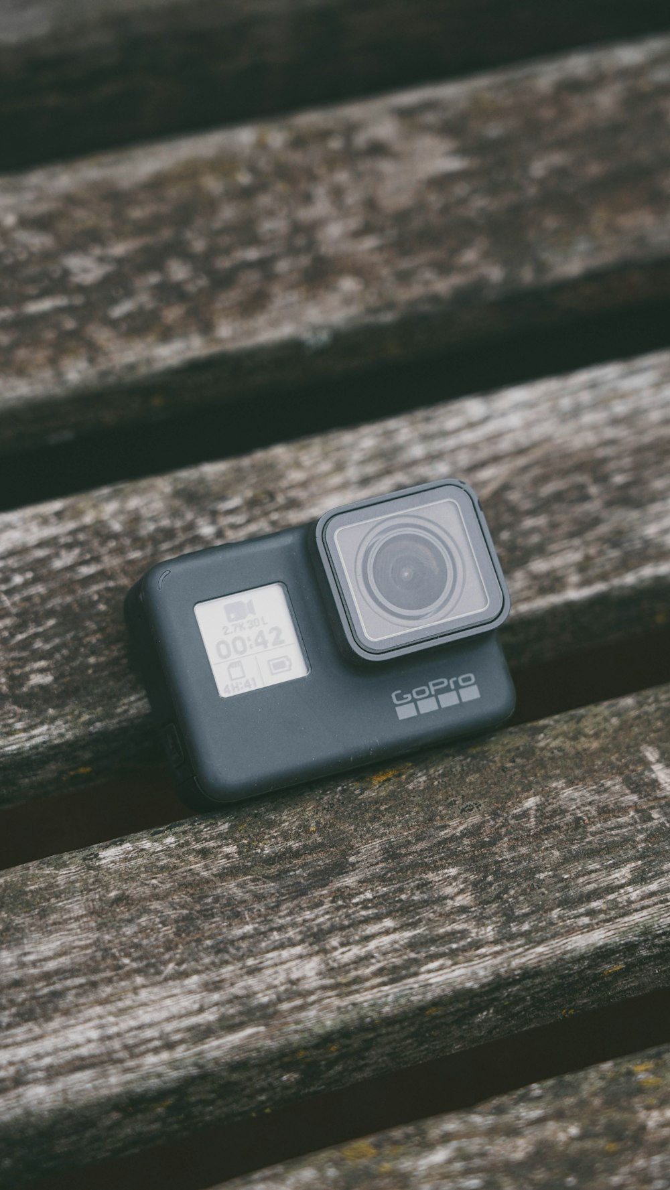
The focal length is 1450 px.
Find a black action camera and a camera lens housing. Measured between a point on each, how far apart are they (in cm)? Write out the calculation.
Black action camera: at (326, 644), depth ~ 24.1 cm
Camera lens housing: at (412, 570), depth ~ 23.9 cm
Difference across the image ~ 1.9 cm
Depth difference = 24.1 - 23.9 = 0.2 cm
Straight-line distance = sqrt(difference across the image**2 + depth difference**2) = sqrt(1.9**2 + 0.2**2) = 1.9 cm
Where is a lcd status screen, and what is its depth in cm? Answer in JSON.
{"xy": [251, 639], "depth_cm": 23.9}
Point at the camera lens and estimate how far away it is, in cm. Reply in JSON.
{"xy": [409, 570], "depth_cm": 23.9}
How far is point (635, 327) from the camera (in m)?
0.313
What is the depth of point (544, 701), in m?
0.302
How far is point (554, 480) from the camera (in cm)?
27.1
